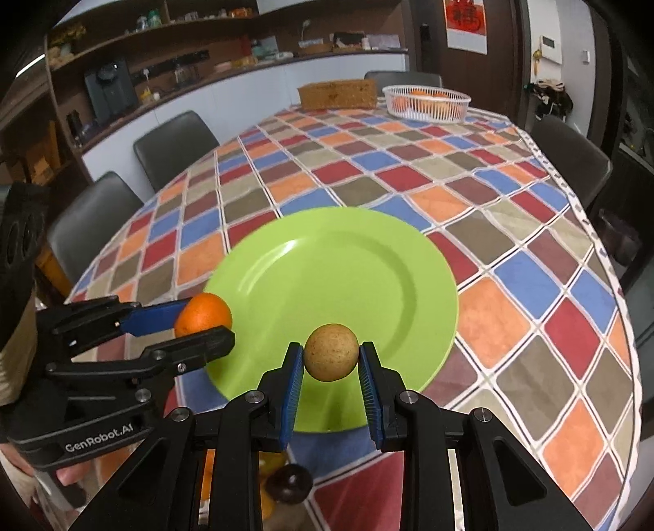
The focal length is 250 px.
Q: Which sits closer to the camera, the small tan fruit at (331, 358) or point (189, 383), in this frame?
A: The small tan fruit at (331, 358) sits closer.
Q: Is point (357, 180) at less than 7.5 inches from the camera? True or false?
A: False
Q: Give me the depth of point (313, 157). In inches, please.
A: About 16.6 inches from the camera.
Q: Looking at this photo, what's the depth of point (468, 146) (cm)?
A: Somewhere near 40.9 centimetres.
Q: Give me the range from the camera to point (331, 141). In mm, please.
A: The camera is 467 millimetres from point (331, 141).
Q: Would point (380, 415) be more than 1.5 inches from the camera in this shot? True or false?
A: True
